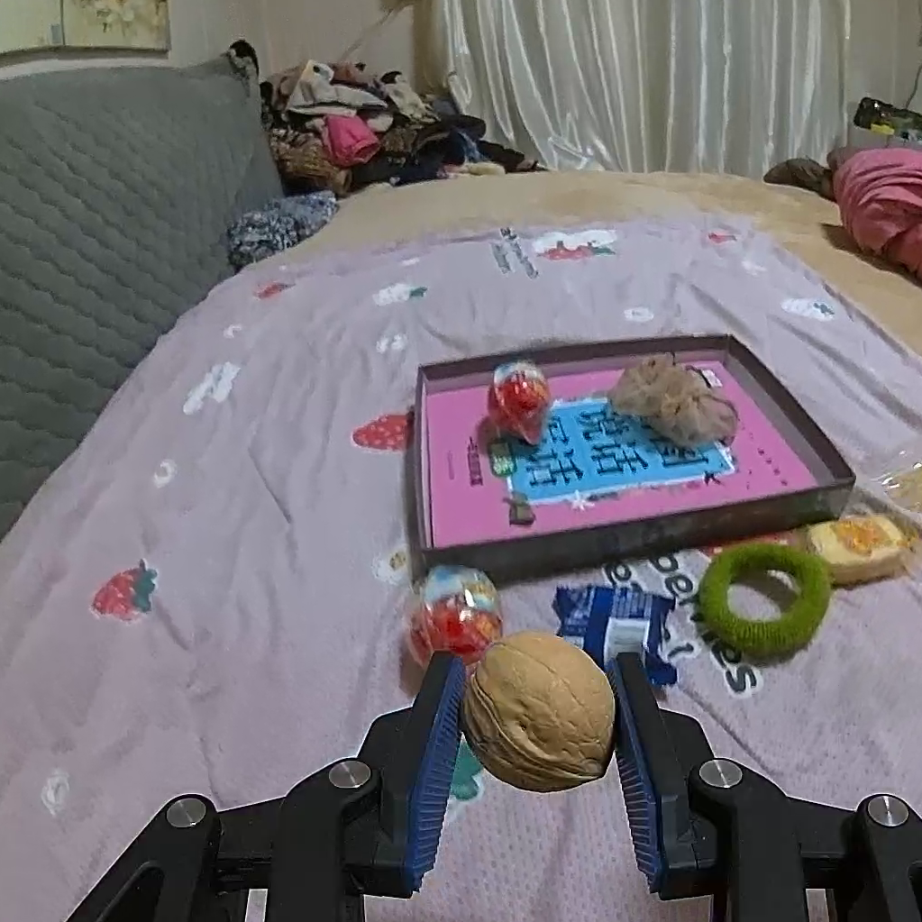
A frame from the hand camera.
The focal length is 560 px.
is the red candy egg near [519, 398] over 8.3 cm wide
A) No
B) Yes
A
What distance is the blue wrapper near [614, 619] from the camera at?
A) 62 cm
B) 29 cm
B
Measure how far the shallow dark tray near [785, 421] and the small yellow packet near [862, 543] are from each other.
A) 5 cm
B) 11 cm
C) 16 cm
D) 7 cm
C
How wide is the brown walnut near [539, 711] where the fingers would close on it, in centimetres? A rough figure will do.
3 cm
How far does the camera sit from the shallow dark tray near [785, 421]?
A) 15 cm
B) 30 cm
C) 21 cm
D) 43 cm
D
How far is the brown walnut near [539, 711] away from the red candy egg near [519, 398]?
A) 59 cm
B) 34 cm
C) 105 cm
B
